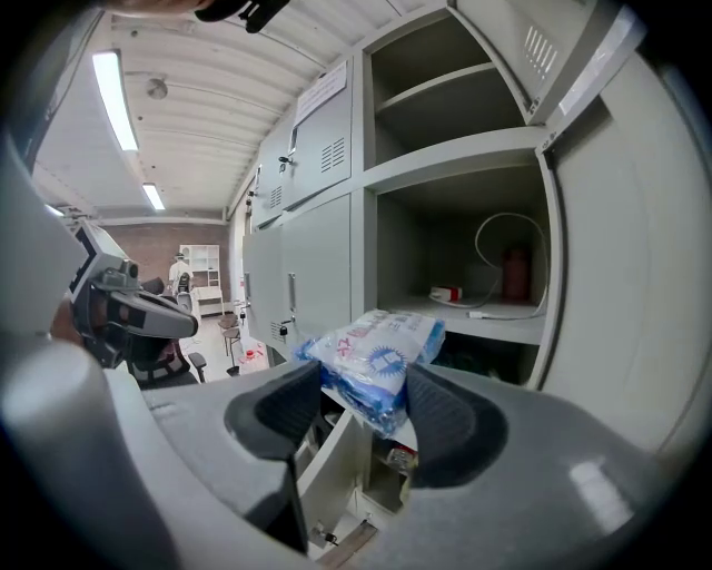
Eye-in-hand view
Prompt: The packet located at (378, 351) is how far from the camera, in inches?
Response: ~4.1 inches

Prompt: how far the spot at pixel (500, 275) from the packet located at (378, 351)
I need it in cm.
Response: ~53.2 centimeters

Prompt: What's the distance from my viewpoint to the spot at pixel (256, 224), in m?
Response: ~0.597 meters

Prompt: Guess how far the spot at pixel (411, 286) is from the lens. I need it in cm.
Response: ~47.7 centimeters

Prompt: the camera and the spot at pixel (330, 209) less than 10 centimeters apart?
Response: no

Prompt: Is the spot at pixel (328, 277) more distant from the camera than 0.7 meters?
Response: no

